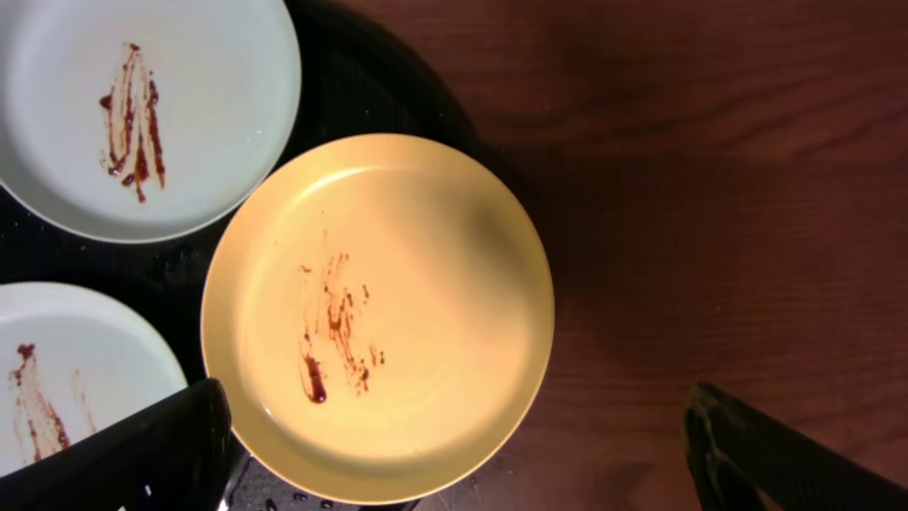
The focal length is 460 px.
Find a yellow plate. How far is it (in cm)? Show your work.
Position in the image: (376, 312)
Opposite edges: (203, 348), (551, 290)
Span in pixels = sqrt((551 - 203)^2 + (348 - 290)^2) = 353 px
Physical span: about 18.6 cm
Distance from the camera = focal length * physical span / span in pixels = 460 * 18.6 / 353 = 24.2 cm
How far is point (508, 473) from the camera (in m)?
0.249
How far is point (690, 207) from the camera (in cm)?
27.6
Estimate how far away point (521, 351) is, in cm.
23.7
